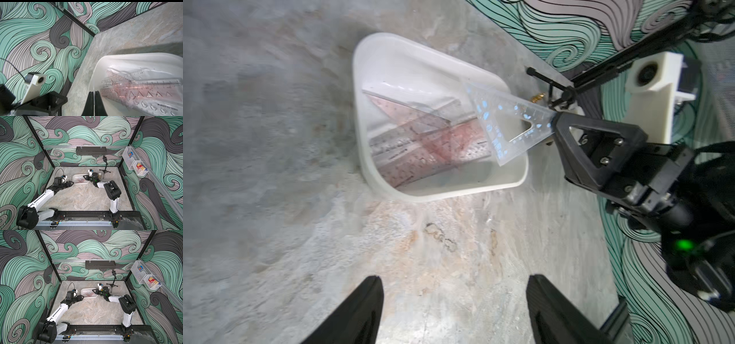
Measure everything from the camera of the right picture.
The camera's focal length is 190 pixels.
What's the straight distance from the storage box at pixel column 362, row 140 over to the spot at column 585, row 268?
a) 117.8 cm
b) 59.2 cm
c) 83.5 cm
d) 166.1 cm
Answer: b
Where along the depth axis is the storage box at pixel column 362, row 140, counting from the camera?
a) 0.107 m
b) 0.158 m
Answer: b
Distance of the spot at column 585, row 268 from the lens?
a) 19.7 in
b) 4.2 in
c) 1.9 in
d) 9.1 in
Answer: a
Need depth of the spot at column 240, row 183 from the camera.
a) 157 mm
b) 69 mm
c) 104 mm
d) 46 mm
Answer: a
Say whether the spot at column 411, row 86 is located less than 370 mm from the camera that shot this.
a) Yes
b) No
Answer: a
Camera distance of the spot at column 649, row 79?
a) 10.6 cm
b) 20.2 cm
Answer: b
